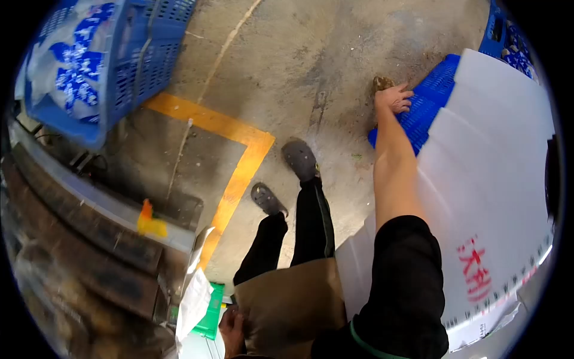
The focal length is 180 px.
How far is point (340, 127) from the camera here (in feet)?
2.09

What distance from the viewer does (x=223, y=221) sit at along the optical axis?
97.2 centimetres

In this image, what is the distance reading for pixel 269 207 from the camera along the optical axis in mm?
805

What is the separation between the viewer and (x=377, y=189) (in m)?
0.25

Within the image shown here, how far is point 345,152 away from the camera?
2.327 ft

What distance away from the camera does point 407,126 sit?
1.541ft

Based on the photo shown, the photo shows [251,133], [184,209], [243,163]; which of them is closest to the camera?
[251,133]

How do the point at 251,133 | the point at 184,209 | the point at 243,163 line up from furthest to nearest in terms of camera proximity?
the point at 184,209 → the point at 243,163 → the point at 251,133

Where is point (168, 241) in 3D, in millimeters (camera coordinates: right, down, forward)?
(-155, 83, 213)

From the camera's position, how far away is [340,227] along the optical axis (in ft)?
3.51

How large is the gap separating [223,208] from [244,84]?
0.61 metres

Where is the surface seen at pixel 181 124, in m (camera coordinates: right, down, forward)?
(-0.352, -0.206, 0.577)

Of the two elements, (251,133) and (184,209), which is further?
(184,209)

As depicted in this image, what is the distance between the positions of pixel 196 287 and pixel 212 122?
70.5 cm

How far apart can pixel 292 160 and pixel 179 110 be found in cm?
45.9

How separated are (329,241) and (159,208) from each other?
929 mm

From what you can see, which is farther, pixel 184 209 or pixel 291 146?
pixel 184 209

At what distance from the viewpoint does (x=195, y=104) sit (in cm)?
54.1

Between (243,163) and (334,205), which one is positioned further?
(334,205)

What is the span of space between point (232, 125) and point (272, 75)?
22.3 cm

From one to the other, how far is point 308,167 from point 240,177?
289 millimetres

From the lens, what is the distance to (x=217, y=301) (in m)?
1.55

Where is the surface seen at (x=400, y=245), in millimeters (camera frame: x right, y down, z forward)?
(132, 70, 160)
